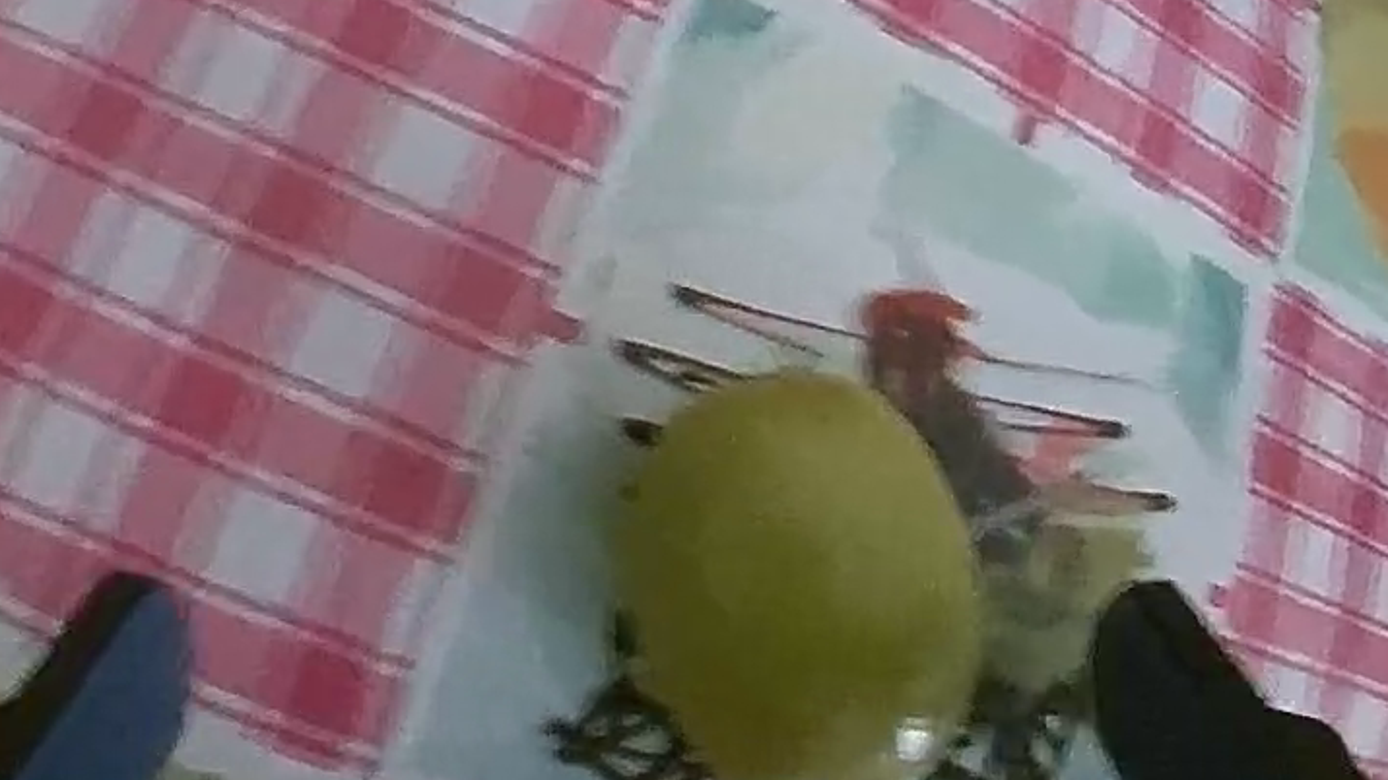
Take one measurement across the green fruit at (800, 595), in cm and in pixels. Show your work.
Actual span ≈ 3.7 cm
Edges: (631, 629), (972, 561)
Span in the image = sqrt((972 - 631)^2 + (629 - 561)^2) = 348 px
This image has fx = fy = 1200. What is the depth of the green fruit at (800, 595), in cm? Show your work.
Distance = focal length * actual span / span in the image = 1200 * 3.7 / 348 = 12.8 cm
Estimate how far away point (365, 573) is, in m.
0.133
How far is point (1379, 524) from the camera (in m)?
0.190
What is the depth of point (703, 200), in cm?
15.9
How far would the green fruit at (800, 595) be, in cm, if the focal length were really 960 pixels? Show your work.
Distance = focal length * actual span / span in the image = 960 * 3.7 / 348 = 10.2 cm
